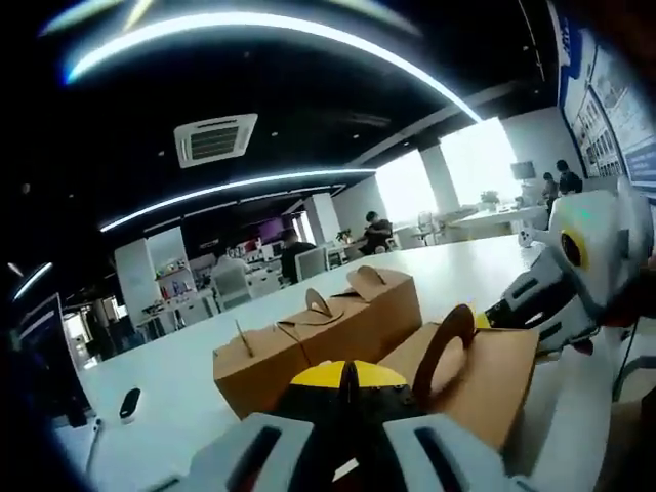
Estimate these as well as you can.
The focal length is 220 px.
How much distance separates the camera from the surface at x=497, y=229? 2.12 m
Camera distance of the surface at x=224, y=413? 0.21 m
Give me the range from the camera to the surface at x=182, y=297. 2.68 m
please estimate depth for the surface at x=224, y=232 4.85 m
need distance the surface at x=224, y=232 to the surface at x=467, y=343 5.71 m
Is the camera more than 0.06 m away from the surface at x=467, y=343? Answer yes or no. yes
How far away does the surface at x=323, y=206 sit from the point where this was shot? 5.49 m
